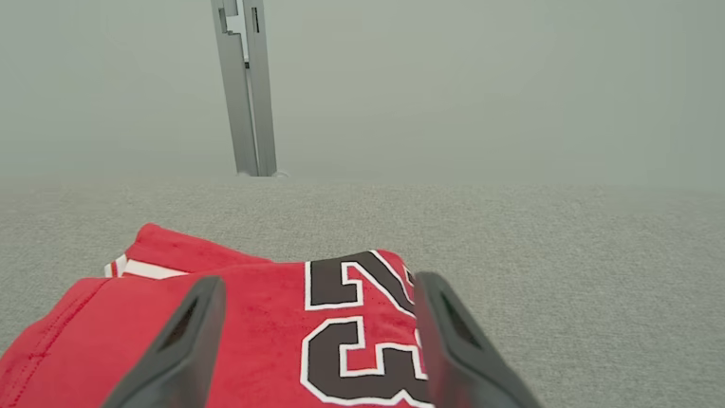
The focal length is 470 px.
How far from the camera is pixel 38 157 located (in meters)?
0.833

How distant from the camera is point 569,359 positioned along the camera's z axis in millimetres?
256

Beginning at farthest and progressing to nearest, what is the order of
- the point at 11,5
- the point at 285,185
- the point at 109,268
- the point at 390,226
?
the point at 11,5 → the point at 285,185 → the point at 390,226 → the point at 109,268

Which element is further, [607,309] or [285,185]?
[285,185]

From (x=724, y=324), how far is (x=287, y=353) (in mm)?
260

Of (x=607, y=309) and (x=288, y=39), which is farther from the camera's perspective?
(x=288, y=39)

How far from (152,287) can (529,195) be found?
33.8 cm

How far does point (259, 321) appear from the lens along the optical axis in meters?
0.221

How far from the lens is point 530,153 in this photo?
2.641ft

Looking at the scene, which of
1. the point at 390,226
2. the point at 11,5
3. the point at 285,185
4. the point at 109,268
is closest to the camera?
the point at 109,268

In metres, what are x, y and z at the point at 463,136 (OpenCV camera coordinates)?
(0.160, -0.107, 0.796)

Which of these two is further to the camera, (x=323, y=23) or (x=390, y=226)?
(x=323, y=23)

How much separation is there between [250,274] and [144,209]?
8.39 inches

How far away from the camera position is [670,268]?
0.343 metres

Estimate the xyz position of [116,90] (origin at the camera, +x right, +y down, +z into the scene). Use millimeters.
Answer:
(-420, -196, 775)

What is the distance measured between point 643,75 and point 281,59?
1.754 feet

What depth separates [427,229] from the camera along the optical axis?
1.242 feet

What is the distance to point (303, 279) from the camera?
0.238 metres

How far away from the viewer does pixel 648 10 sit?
2.332ft

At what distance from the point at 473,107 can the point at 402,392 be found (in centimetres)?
64.3

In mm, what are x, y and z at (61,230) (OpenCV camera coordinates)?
(-253, 21, 365)

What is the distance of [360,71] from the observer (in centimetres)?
75.5

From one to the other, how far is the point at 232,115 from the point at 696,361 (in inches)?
27.59
